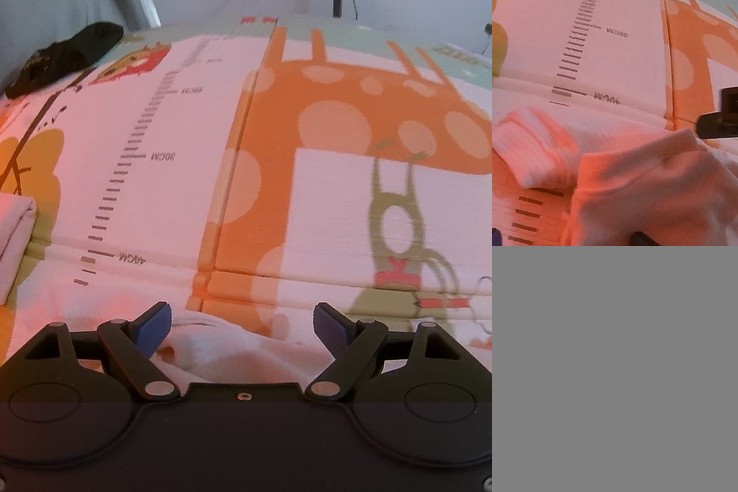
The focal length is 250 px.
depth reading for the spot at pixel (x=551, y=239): 16.7 centimetres
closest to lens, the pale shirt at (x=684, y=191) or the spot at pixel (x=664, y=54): the pale shirt at (x=684, y=191)
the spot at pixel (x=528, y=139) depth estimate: 18.6 centimetres
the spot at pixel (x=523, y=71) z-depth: 24.7 centimetres
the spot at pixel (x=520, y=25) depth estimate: 28.4 centimetres
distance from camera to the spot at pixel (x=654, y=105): 27.0 centimetres
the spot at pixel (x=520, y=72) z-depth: 24.6 centimetres
